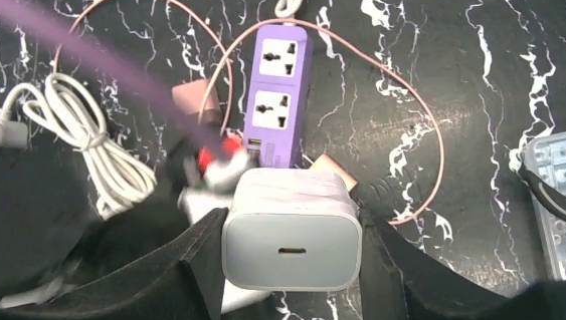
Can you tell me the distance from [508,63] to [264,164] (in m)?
0.243

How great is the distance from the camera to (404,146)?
0.409 metres

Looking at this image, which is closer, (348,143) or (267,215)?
(267,215)

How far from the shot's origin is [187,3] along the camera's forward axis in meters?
0.470

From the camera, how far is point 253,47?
1.475 ft

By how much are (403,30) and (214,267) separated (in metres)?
0.356

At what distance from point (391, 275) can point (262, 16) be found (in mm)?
402

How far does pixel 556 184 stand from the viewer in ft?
1.129

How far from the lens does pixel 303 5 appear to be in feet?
1.437

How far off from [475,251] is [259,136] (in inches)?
8.94

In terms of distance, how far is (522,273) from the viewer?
1.242 ft

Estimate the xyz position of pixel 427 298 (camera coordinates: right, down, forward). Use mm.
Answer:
(24, 23, 70)

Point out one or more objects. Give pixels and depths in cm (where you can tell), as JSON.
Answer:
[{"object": "coiled white cable", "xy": [80, 123]}, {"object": "white charger plug", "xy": [292, 233], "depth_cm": 12.9}, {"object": "purple power strip", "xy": [277, 93], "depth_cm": 41.0}, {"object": "pink adapter", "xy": [191, 98]}]

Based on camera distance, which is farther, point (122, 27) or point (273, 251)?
point (122, 27)

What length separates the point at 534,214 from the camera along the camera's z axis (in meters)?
0.378

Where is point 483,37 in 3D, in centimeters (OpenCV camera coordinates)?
(18.7, -11.4, 39.4)

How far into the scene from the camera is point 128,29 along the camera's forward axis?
48.6cm

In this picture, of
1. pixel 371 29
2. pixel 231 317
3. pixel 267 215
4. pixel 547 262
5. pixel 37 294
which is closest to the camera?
pixel 267 215
